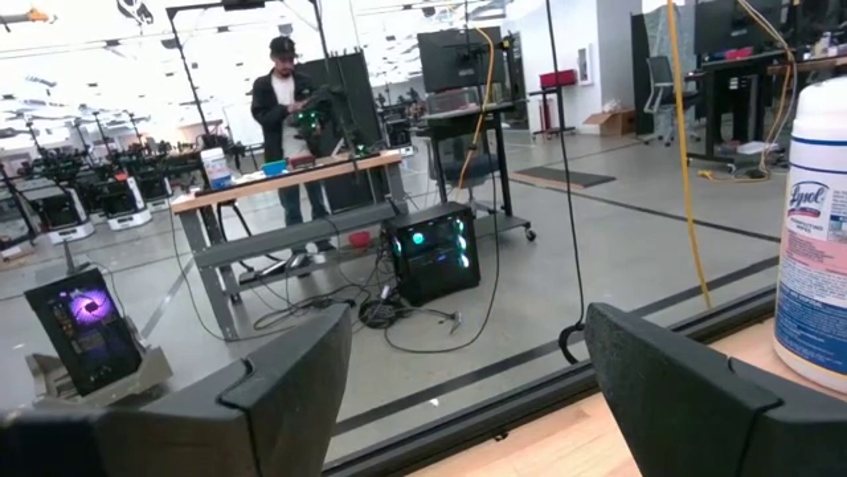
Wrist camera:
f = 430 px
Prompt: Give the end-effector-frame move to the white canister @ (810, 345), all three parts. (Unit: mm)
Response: 249mm right, then 107mm down, then 150mm forward

